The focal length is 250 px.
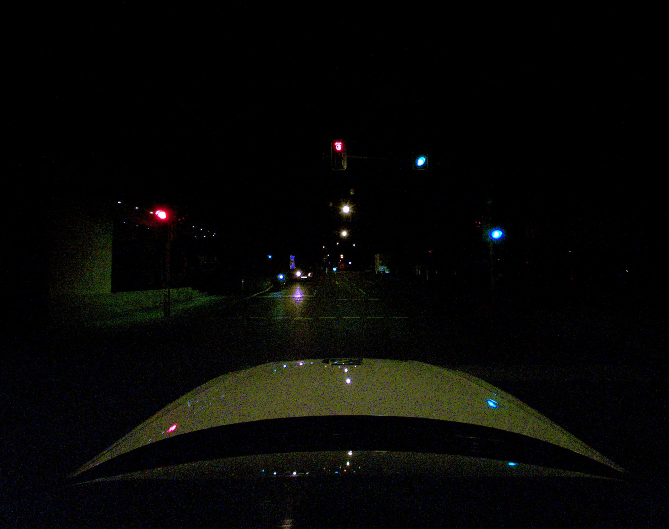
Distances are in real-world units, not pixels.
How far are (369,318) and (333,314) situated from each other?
118 centimetres

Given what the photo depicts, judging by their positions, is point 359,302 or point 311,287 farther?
point 311,287

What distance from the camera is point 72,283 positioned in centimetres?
627

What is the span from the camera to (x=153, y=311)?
27.3 feet

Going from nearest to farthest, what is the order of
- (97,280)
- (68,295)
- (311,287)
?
(68,295), (97,280), (311,287)

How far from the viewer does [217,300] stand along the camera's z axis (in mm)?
10716

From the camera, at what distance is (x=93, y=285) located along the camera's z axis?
268 inches

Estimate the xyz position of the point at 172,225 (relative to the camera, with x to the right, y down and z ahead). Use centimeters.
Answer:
(-522, -115, 784)

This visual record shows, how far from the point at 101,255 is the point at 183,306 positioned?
9.60ft

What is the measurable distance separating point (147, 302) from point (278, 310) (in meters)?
4.47

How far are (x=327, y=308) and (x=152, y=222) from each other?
6.93 metres

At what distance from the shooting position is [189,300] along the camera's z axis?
10.7 m

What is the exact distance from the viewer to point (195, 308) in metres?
9.06

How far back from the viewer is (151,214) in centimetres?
790

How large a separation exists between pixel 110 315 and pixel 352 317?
7.02 meters

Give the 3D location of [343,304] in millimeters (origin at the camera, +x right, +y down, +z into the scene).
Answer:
(149, 1594, 9705)

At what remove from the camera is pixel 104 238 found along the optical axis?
7.15 metres

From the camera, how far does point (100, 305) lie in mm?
6975

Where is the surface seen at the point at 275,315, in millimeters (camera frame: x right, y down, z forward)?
(-2027, 1621, 7896)

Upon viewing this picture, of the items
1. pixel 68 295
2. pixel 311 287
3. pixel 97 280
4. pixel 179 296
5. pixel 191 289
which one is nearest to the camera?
pixel 68 295

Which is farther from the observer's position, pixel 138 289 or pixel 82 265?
pixel 138 289

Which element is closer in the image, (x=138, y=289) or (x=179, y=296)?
(x=138, y=289)

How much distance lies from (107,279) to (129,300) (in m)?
1.00
